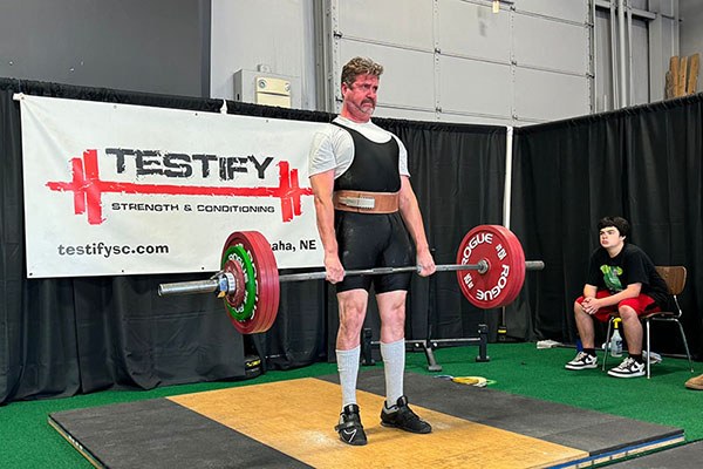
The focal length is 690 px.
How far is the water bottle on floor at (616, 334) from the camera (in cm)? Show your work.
Edges: (616, 317), (616, 357)
Real size ≈ 27.2 cm
Size in the image = 357 - 317 = 40 px
Distance = focal length · real size / size in the image = 690 · 27.2 / 40 = 469.2 cm
